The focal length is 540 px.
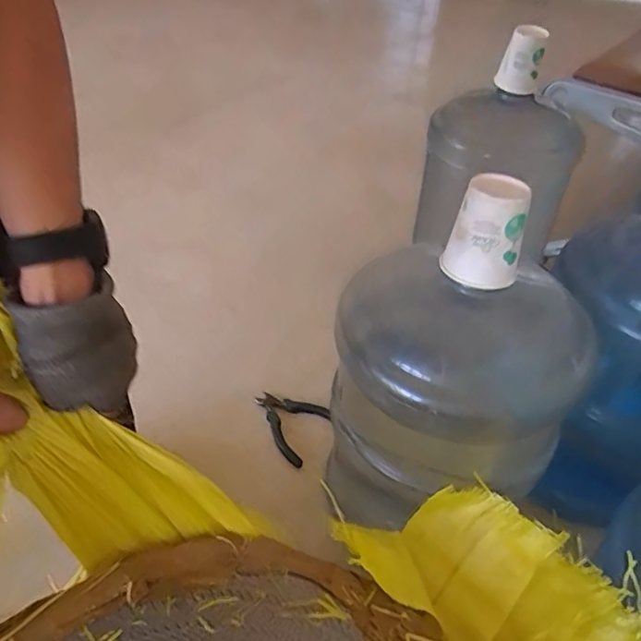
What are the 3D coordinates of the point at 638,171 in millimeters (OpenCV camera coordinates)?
(568, -266, 962)

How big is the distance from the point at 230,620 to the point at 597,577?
1.096 ft

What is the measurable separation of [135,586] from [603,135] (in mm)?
1041

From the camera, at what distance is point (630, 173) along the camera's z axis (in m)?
0.98

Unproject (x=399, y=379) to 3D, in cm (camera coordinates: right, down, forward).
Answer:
(7.1, 5.3, 48.4)

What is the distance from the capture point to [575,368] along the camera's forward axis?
48.8cm

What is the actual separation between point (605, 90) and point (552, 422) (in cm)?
75.2

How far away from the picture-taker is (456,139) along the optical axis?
2.935ft

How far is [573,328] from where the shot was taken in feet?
1.71

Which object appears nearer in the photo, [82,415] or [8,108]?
[8,108]

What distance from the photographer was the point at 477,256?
47.0 centimetres

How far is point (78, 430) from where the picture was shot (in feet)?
1.48

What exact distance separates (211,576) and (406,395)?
0.757 ft

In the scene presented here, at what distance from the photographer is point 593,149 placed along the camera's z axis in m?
1.03

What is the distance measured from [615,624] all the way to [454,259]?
344 mm

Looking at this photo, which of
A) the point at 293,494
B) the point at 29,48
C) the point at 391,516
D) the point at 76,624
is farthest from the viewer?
the point at 293,494

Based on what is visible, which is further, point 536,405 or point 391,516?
point 391,516

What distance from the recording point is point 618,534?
1.786 ft

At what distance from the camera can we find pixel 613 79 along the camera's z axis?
981mm

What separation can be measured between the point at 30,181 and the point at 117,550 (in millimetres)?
336

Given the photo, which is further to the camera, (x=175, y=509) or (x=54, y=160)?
(x=175, y=509)

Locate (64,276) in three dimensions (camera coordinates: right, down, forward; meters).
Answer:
(-0.182, -0.031, 0.382)

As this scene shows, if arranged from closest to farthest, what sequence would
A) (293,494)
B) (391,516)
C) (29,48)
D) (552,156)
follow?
(29,48) → (391,516) → (293,494) → (552,156)
